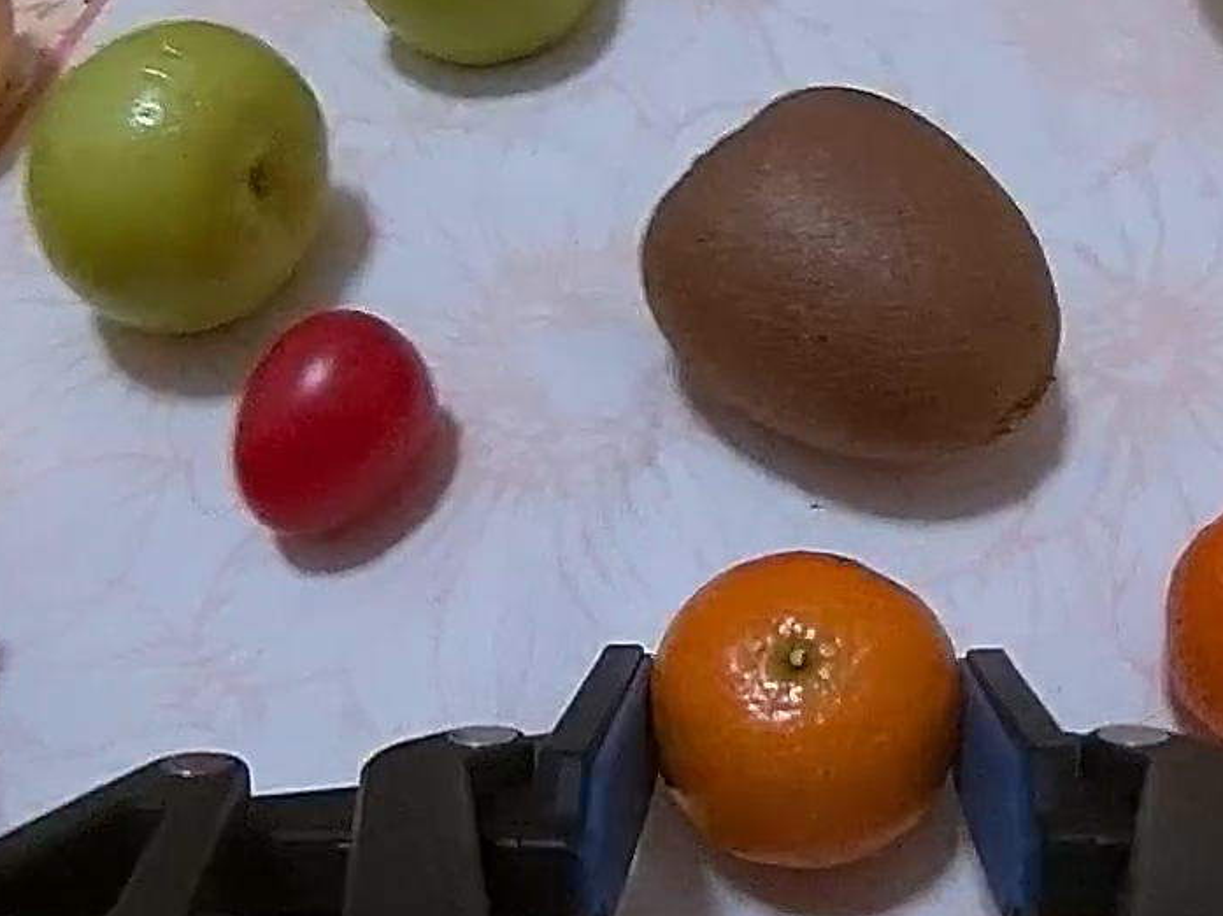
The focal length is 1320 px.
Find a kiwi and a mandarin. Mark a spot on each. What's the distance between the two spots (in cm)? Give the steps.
Kiwi: pixel (841, 274), depth ≈ 17.7 cm
Mandarin: pixel (801, 687), depth ≈ 12.6 cm
Difference in the image plane ≈ 4.4 cm
Depth difference = 17.7 - 12.6 = 5.1 cm
Straight-line distance = √(difference in the image plane² + depth difference²) = √(4.4² + 5.1²) = 6.7 cm
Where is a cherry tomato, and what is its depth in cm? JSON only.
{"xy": [334, 425], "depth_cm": 17.8}
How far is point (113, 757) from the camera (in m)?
0.168
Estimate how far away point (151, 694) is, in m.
0.174
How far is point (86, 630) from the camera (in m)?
0.180
